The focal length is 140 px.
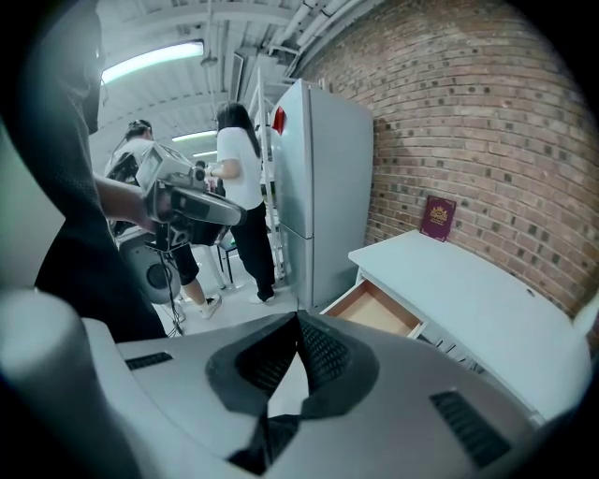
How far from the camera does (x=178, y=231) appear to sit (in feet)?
0.628

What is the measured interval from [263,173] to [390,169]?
0.950 meters

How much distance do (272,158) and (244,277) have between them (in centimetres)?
125.0

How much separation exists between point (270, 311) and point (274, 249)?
566 mm

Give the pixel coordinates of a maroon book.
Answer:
[438,216]

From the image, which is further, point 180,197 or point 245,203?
point 245,203

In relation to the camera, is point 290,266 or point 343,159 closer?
point 343,159

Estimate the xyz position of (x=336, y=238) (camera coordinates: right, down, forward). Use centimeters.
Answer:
(26.1, -2.4, 92.7)

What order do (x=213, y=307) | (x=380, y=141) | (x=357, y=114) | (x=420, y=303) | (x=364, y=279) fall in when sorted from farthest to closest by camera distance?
1. (x=213, y=307)
2. (x=380, y=141)
3. (x=357, y=114)
4. (x=364, y=279)
5. (x=420, y=303)

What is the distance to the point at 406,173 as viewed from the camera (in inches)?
27.40

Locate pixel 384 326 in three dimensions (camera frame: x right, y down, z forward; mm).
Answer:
(349, 343, 468)

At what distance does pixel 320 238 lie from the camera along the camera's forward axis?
0.863 metres

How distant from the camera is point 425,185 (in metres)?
0.614

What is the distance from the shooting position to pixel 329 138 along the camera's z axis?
64.1 centimetres

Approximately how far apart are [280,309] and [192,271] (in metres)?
0.769

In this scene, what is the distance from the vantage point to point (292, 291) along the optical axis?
52.78 inches

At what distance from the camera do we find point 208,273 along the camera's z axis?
5.238ft

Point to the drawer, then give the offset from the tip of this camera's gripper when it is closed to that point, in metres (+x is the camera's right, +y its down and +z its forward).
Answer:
[374,309], offset (0.347, 0.243, 0.437)

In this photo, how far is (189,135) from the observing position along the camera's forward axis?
101.40 inches
